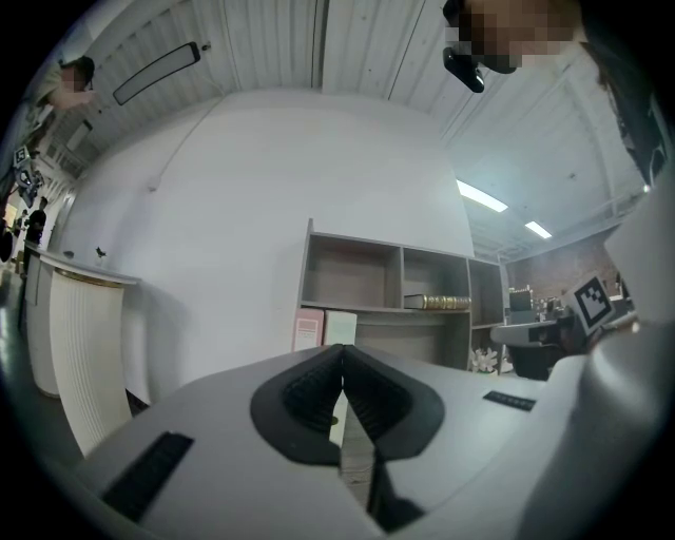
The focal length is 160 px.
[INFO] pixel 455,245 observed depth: 72.3 centimeters.
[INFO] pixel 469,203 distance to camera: 225.8 centimeters.
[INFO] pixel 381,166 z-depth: 77.9 centimeters.
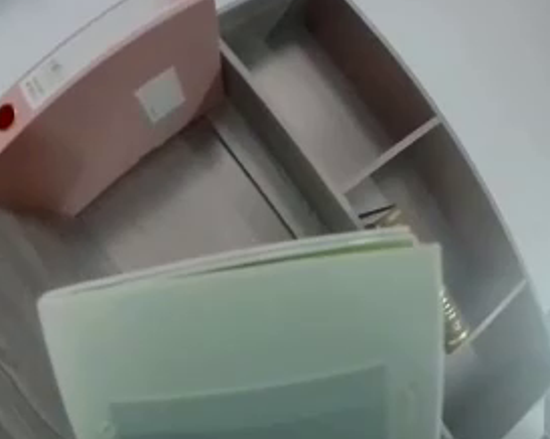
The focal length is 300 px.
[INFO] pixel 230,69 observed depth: 42.8 centimeters.
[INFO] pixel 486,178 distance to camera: 59.8 centimeters.
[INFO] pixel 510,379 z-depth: 50.2 centimeters.
